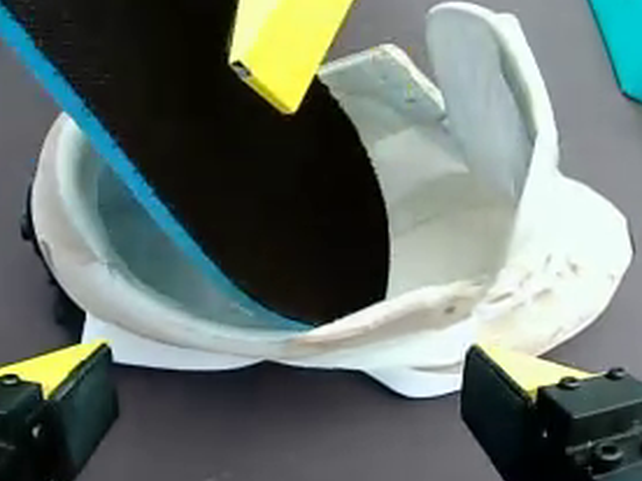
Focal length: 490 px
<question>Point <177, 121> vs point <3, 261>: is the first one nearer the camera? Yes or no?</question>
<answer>yes</answer>
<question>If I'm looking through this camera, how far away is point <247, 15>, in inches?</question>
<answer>The depth is 3.4 inches.</answer>
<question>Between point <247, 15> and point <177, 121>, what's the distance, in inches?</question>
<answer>They're about 1.0 inches apart.</answer>
